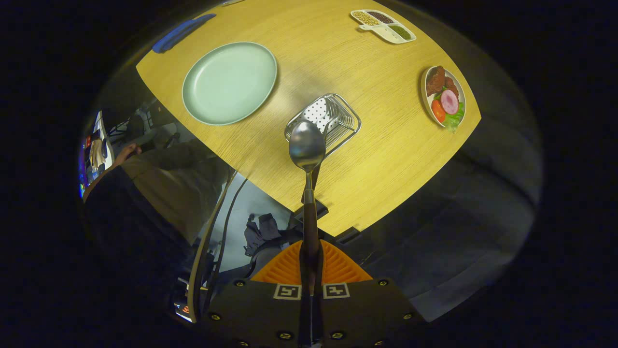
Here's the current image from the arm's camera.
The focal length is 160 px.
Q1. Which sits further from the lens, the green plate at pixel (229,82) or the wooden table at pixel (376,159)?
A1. The wooden table, by depth.

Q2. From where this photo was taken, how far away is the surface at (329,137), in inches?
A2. It's about 12.0 in away.

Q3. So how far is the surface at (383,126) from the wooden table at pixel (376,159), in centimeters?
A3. Straight line: 8.9 cm.

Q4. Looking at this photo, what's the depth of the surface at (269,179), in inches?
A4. About 13.7 in.

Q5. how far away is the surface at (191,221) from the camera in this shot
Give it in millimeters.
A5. It's roughly 294 mm from the lens.

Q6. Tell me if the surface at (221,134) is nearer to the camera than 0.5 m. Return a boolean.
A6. True

